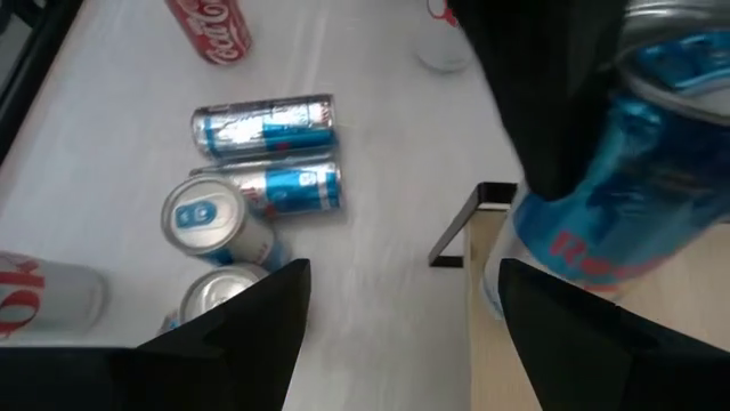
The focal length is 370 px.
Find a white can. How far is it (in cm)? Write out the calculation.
Location: (51, 291)
Endpoints: (53, 263), (53, 335)
Span in the image = 335 - 263 = 72 px
Physical span ≈ 5.8 cm
Depth = focal length × physical span / span in the image = 370 × 5.8 / 72 = 29.8 cm
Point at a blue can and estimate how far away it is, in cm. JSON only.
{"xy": [650, 198], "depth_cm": 8.9}
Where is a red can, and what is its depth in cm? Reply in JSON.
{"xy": [211, 21], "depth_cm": 36.2}
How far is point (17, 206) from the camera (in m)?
0.37
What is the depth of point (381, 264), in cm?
35.3
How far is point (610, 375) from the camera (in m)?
0.06
